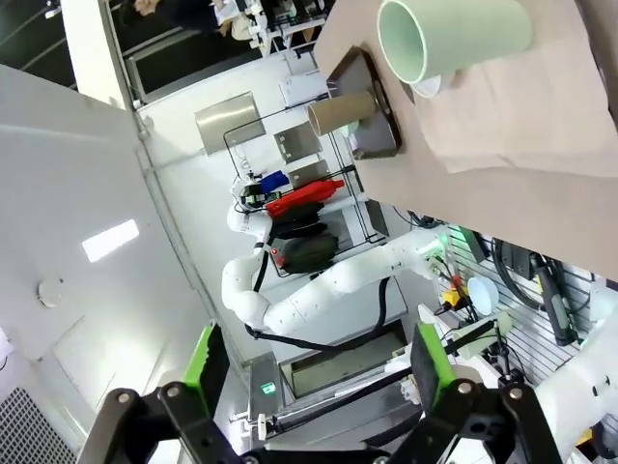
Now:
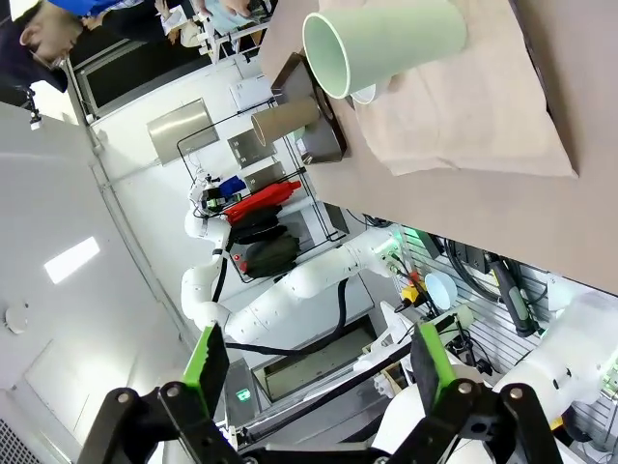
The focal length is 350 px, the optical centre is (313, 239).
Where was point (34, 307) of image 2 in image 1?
[68, 283]
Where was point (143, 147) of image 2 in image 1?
[189, 135]
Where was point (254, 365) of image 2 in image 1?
[283, 360]
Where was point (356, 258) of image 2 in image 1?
[400, 257]
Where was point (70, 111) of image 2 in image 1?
[118, 95]
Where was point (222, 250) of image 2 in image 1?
[264, 244]
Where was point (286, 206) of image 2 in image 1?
[328, 204]
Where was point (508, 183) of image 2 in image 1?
[565, 183]
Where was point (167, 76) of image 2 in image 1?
[217, 67]
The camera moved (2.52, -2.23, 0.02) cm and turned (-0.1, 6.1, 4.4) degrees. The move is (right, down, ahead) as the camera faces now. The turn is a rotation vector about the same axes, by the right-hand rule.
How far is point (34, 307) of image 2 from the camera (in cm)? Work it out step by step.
In image 1: (68, 283)
Lens distortion: too large to triangulate
Depth by eye ~ 172.6 cm
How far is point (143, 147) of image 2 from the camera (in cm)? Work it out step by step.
In image 1: (189, 135)
Lens distortion: too large to triangulate
Depth by eye ~ 402.0 cm
